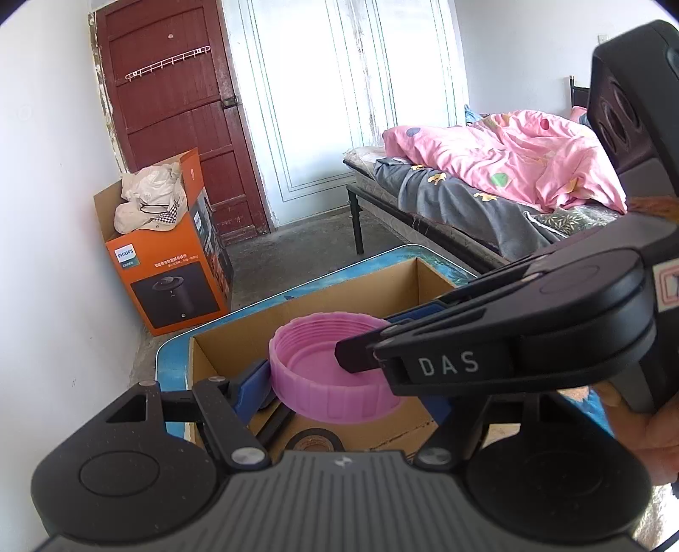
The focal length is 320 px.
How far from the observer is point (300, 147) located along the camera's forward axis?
6.177 ft

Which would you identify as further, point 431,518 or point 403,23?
point 403,23

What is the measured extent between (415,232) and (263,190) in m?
1.260

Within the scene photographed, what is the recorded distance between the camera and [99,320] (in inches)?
39.19

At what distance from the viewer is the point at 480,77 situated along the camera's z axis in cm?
221.6

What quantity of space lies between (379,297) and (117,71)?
2082 millimetres

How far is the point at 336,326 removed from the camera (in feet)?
0.566

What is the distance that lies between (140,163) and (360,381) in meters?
2.065

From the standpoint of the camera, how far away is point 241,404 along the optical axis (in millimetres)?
105

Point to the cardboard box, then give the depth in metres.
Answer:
(322, 297), 0.394 metres

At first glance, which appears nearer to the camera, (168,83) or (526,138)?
(526,138)

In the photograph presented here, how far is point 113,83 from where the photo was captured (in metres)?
1.230

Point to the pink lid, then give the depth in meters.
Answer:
(331,374), 0.155 meters

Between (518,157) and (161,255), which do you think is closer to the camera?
(518,157)

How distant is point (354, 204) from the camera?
1.506 metres

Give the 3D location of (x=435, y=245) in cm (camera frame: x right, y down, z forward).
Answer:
(28.5, -13.4, 92.2)

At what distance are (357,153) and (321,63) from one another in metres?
0.957

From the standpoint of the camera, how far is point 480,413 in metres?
0.075

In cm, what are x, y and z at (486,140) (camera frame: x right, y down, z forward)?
(52.2, -53.4, 95.8)
